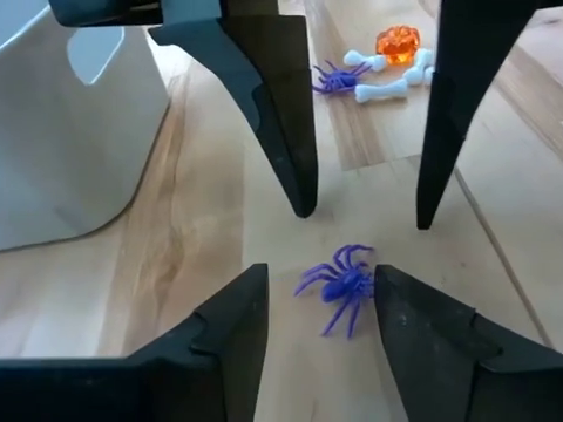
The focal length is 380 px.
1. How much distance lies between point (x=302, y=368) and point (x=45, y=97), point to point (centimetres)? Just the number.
12.8
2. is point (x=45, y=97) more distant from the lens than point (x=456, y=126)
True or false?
True
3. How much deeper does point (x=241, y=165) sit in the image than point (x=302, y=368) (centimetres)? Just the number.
7.0
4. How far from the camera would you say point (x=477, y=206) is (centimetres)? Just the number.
13.1
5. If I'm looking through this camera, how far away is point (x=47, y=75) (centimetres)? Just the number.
13.6
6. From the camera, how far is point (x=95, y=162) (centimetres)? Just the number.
16.2
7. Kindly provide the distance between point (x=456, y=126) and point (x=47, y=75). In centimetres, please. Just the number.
13.8
